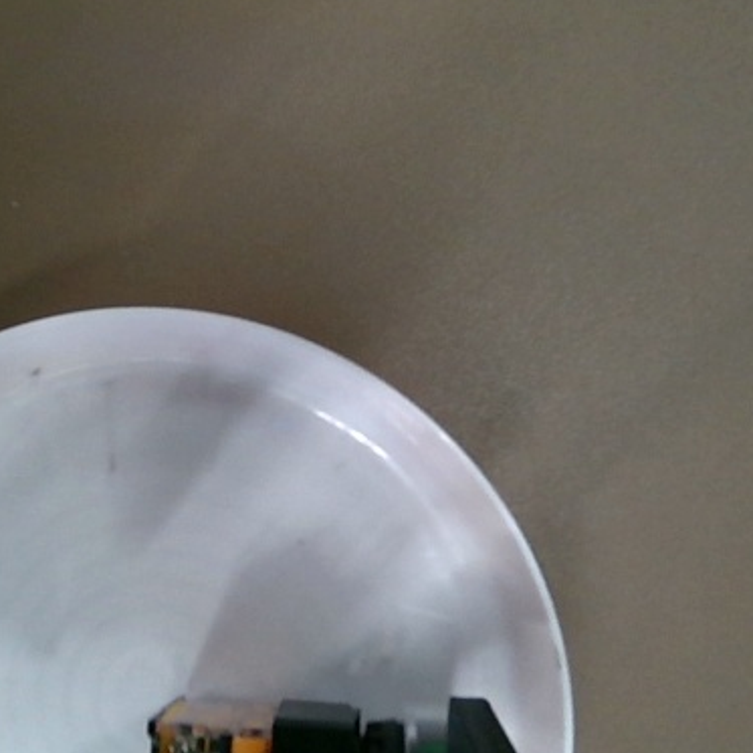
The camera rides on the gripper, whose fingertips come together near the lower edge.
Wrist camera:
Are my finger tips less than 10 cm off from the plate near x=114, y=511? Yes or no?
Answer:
Yes
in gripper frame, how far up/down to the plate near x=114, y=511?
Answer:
Up 4.0 cm
